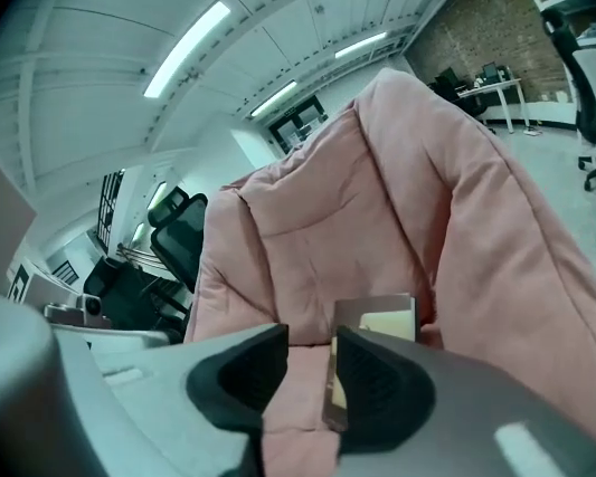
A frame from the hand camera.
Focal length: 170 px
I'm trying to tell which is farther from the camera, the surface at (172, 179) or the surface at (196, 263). surface at (172, 179)
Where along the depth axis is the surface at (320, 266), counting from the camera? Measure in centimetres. 38.3
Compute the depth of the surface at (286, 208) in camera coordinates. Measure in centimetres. 40.7
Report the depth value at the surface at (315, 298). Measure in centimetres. 37.9
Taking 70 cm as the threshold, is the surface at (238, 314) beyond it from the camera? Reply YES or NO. NO.
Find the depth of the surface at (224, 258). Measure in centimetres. 42.2
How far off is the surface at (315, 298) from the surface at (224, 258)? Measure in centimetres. 25.5
